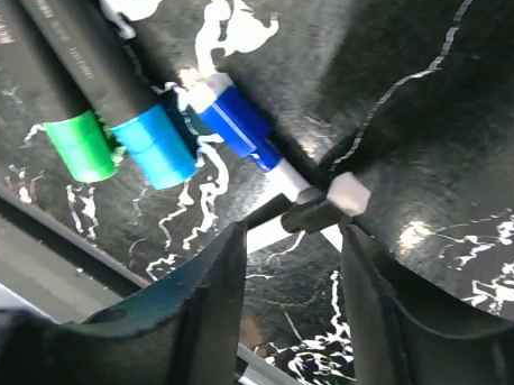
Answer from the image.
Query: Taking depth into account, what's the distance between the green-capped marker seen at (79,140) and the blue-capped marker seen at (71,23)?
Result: 59 mm
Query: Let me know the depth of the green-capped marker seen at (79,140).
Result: 195 mm
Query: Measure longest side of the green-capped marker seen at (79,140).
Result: 31 mm
